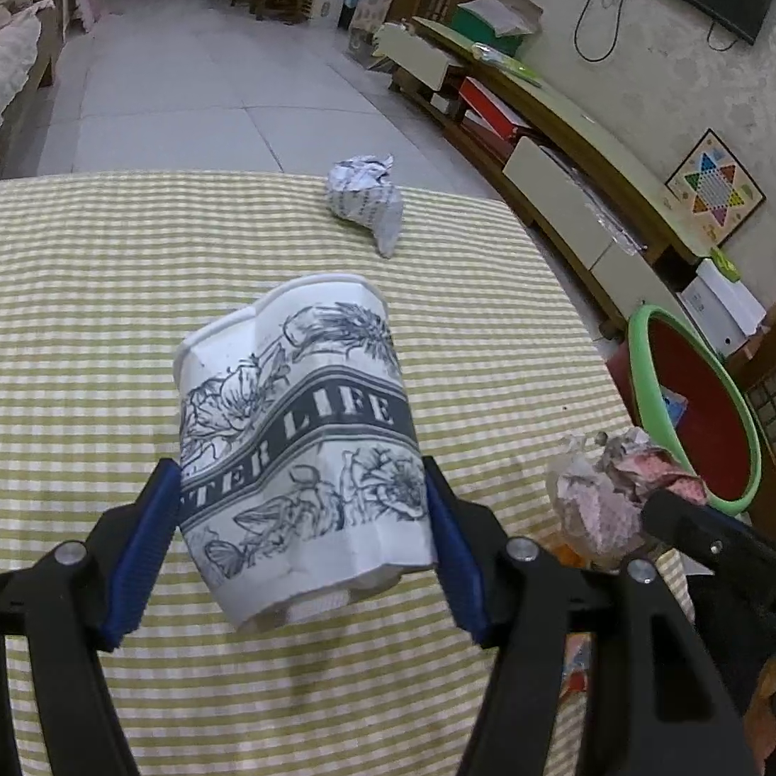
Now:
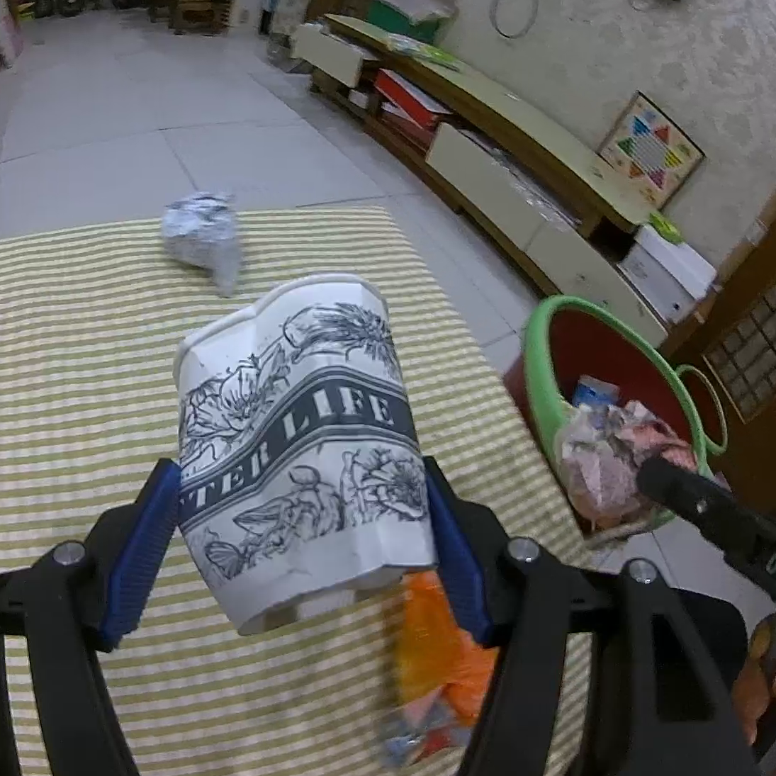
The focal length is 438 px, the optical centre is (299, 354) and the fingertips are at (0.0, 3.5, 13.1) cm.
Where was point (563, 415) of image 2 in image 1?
[662, 416]
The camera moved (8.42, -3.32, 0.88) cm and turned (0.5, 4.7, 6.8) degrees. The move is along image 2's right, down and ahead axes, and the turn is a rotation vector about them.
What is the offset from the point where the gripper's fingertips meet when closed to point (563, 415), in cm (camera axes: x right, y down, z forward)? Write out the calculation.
In image 1: (662, 416)
Lens distortion: too large to triangulate
Depth ≈ 27.8 cm
Right of the camera ≈ 19.5 cm
Down from the camera ≈ 4.5 cm
Offset = (right, down, depth) − fingertips = (19.5, 4.5, 27.8) − (0.0, 3.5, 13.1) = (19.5, 1.0, 14.7) cm
Between the fingers? no
